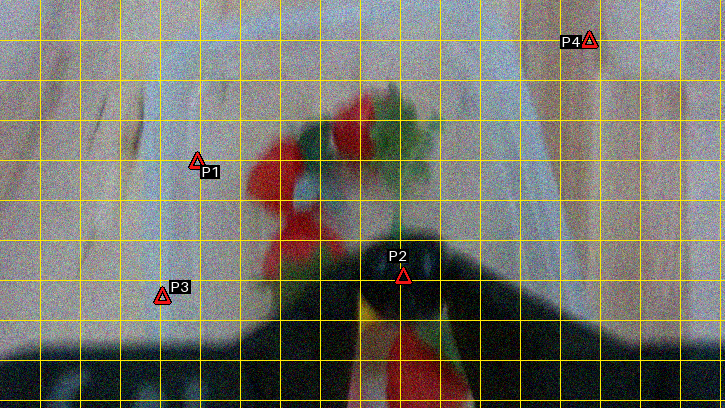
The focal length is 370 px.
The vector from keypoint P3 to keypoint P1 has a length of 6.2 cm.
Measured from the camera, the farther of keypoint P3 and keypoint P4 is keypoint P4.
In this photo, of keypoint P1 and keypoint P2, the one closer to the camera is keypoint P2.
